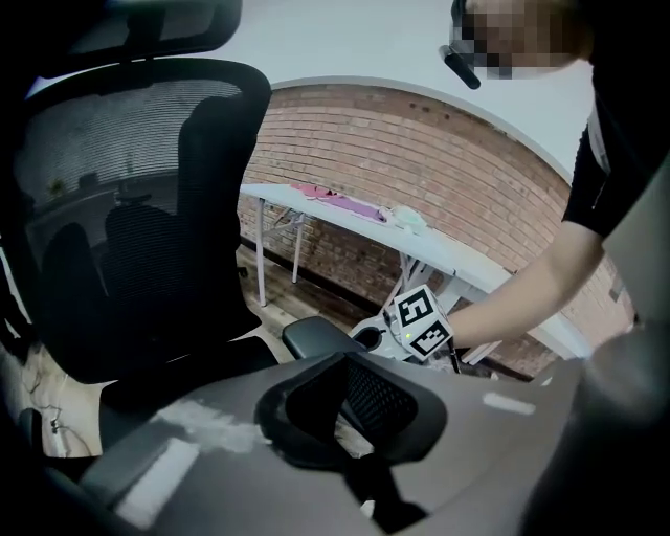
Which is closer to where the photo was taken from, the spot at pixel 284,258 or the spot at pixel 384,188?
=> the spot at pixel 384,188
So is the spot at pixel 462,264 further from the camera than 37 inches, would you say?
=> no
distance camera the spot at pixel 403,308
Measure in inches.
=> approximately 8.9 inches
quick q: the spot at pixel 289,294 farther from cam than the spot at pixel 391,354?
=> yes
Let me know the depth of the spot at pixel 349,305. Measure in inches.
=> approximately 47.9 inches
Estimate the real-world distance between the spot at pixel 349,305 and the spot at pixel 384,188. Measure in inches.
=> approximately 33.5 inches
